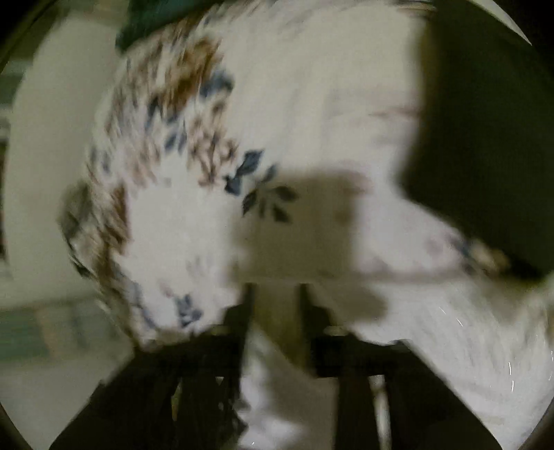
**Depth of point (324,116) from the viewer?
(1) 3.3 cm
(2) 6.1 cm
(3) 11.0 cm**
3

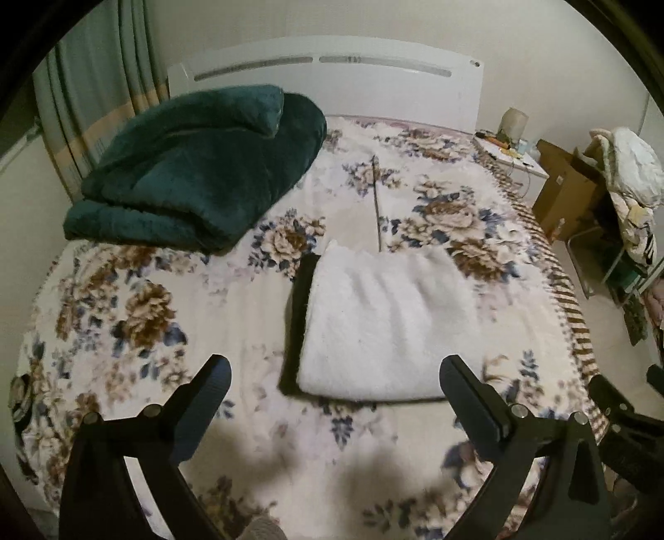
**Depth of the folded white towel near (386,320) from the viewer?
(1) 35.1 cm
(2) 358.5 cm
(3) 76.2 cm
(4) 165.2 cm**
1

